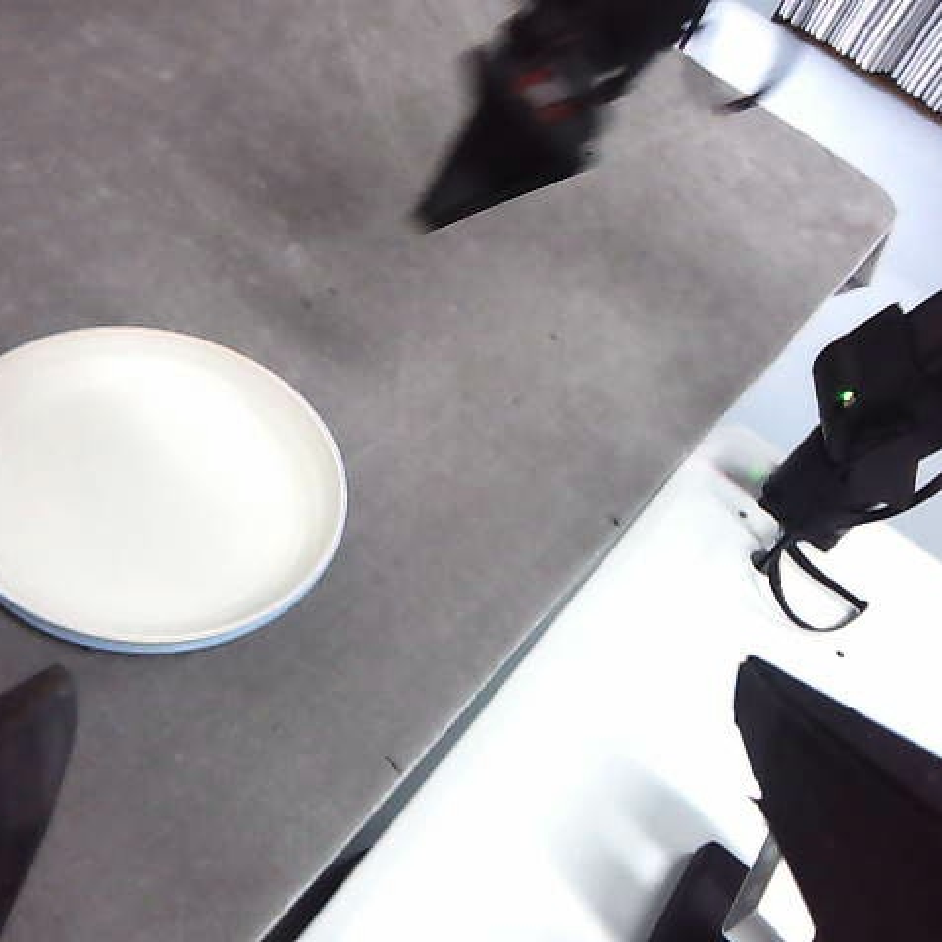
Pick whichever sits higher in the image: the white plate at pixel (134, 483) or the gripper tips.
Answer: The white plate at pixel (134, 483).
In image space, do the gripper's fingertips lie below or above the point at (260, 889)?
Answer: Above.
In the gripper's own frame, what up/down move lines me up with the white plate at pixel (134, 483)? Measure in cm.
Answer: 10.5 cm down.
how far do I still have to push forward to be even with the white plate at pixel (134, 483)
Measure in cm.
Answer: 34.8 cm.
